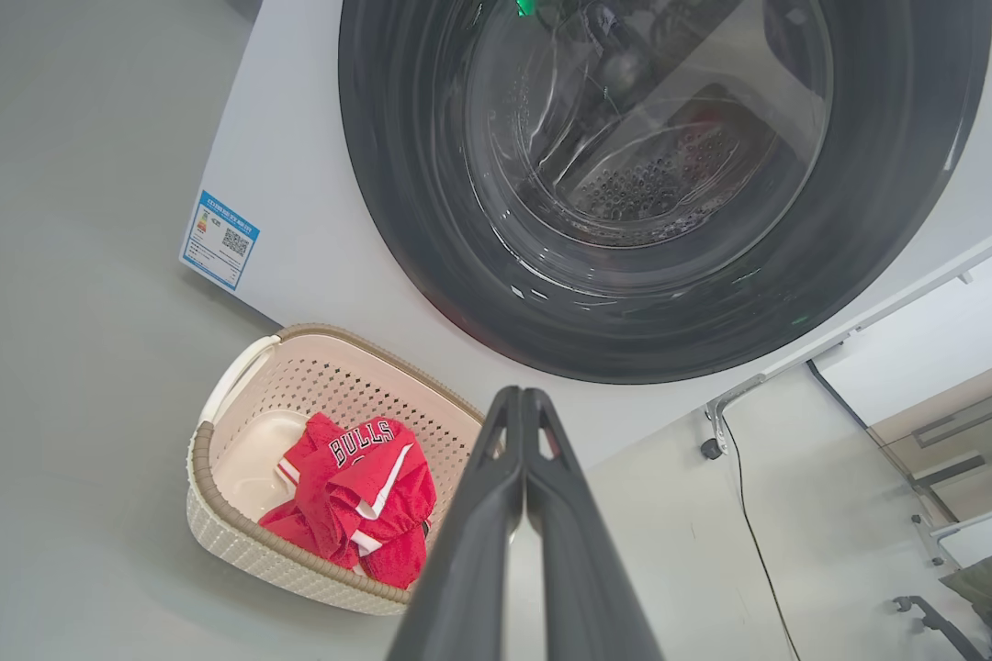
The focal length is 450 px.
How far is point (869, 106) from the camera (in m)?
0.298
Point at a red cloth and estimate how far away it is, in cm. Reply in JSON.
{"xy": [353, 517], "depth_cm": 35.6}
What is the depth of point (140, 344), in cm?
43.2
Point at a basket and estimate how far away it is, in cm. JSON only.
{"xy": [308, 370], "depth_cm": 44.4}
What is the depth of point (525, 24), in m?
0.335
